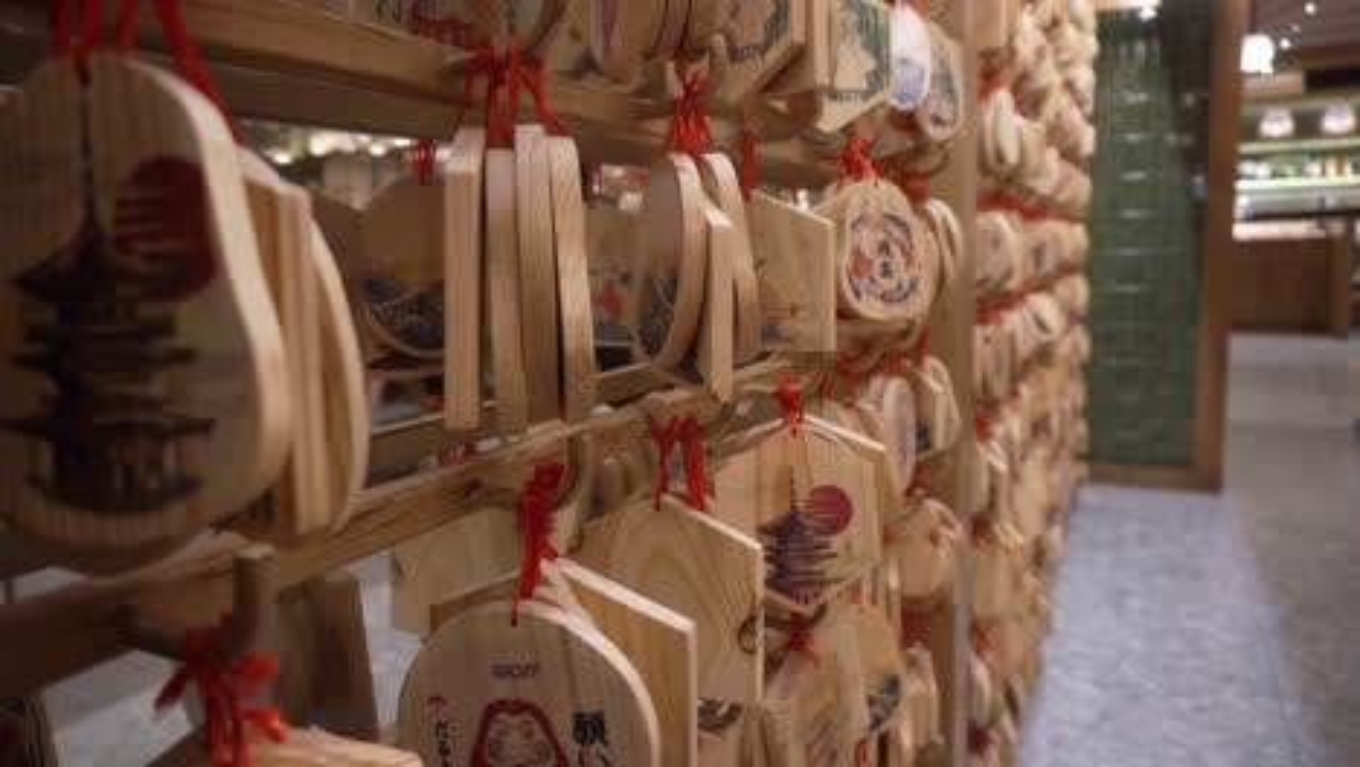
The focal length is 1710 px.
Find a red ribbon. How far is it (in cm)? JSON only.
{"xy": [536, 530], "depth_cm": 52.3}
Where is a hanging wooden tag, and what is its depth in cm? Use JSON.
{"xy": [312, 361], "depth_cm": 39.1}
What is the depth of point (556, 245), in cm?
48.9
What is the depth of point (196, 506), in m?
0.378
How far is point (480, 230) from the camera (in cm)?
48.7
